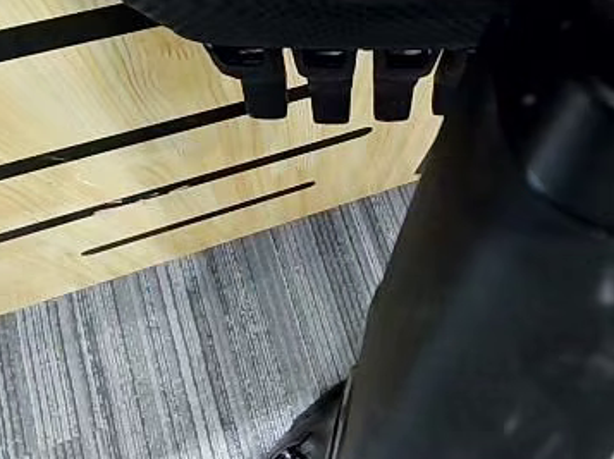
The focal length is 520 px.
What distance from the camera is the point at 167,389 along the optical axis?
0.698 metres

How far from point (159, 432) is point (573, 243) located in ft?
2.345

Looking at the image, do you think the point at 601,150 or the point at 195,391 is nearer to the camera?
the point at 601,150

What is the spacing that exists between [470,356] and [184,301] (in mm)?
682

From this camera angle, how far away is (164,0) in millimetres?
68

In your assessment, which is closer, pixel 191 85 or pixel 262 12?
pixel 262 12

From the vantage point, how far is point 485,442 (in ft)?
0.218

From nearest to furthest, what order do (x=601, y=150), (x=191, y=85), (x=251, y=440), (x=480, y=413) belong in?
(x=601, y=150) < (x=480, y=413) < (x=191, y=85) < (x=251, y=440)

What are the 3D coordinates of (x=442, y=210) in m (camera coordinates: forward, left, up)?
(0.057, -0.015, 0.002)

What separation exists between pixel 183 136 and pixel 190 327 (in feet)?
1.516

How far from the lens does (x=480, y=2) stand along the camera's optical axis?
0.200ft

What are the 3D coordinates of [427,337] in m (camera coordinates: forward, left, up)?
(0.063, -0.015, -0.013)

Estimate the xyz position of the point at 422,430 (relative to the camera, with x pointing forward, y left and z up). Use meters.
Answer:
(0.070, -0.015, -0.026)

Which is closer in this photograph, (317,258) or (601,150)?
(601,150)

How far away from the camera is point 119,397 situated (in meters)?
0.699

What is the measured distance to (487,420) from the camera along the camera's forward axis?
6.4 centimetres

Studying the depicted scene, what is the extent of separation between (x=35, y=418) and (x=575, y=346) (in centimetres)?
76.5

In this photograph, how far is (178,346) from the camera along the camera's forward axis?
706mm

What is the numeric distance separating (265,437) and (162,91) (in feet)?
1.797

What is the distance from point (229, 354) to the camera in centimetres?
70.1

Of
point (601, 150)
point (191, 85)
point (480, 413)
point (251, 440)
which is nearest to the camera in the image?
point (601, 150)

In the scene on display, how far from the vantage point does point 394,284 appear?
69 millimetres

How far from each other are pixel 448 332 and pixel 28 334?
76.0 centimetres
